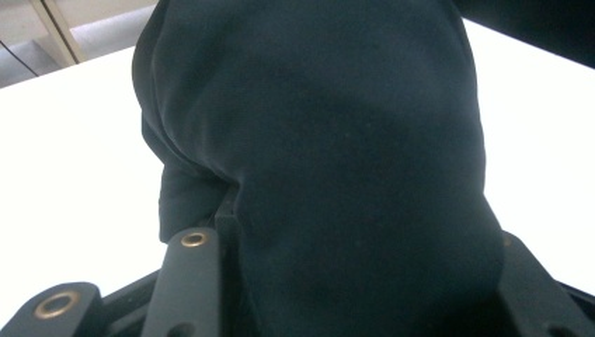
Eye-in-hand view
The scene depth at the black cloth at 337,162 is 59mm.
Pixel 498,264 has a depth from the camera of 63mm.
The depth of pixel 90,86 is 301mm.
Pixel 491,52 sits 364mm from the camera.
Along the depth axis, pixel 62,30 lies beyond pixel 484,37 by 698mm.
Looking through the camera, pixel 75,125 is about 245mm away.
